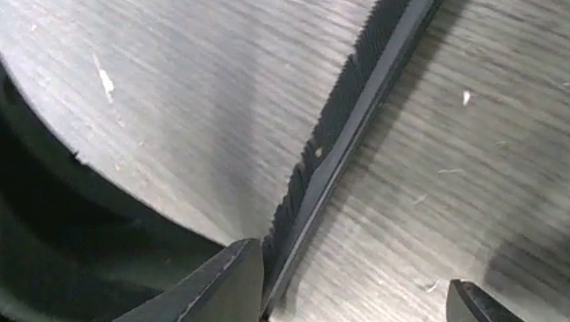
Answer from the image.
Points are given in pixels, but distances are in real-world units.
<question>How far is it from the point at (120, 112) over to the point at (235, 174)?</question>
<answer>~8.9 centimetres</answer>
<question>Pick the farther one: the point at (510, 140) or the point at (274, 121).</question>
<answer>The point at (274, 121)</answer>
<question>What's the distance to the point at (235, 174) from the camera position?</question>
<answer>~22.4 centimetres</answer>
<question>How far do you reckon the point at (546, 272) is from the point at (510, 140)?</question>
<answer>~3.2 centimetres</answer>
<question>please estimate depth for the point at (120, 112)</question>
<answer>~28.7 centimetres</answer>
